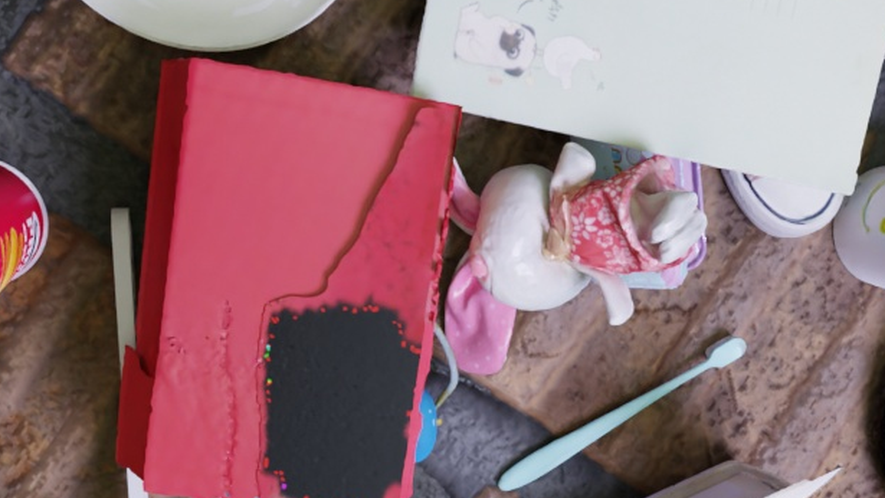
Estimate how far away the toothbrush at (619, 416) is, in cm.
83.5
